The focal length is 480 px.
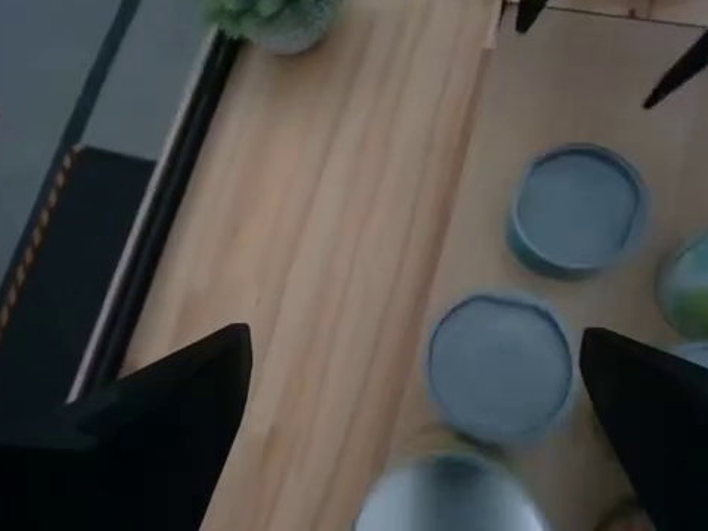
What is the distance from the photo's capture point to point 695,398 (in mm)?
71

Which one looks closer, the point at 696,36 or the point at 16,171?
the point at 696,36

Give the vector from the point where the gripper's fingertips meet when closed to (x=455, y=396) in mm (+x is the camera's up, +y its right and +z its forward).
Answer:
(-35, 26, 89)

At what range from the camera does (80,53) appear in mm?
1683

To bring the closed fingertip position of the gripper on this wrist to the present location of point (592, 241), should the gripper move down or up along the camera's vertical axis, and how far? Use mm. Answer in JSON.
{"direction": "up", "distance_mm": 32}

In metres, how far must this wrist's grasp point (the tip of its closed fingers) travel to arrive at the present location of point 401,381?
0.300

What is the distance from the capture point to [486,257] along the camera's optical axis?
0.851 ft

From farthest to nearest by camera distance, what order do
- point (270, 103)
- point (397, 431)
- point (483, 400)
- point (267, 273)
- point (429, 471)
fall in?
point (270, 103) → point (267, 273) → point (397, 431) → point (483, 400) → point (429, 471)

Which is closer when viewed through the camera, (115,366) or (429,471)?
(429,471)

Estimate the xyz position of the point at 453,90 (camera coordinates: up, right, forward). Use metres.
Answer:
(0.165, 0.094, 0.446)

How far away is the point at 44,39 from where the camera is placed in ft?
5.681

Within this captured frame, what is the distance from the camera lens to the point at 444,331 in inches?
8.03

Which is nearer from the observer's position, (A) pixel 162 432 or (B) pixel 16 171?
(A) pixel 162 432

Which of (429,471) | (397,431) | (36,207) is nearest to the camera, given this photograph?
(429,471)

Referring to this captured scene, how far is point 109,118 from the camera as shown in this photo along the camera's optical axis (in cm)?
159.3

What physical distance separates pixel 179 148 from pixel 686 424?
479 mm

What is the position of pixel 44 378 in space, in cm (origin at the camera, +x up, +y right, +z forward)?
(-32.4, -88.3, 141.0)

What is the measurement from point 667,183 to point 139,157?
156.1 centimetres

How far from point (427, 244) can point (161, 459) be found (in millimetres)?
363

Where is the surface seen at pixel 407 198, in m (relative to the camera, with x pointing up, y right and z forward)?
(0.061, 0.049, 0.431)

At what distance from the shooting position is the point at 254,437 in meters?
0.411

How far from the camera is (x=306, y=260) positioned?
438 mm

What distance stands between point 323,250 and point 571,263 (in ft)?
0.828

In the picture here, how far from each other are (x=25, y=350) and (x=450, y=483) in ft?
5.377

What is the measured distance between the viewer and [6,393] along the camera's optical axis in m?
1.428

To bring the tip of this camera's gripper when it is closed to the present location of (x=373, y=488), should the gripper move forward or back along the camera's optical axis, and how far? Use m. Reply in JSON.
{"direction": "forward", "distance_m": 0.050}

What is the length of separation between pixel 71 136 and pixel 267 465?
1583 millimetres
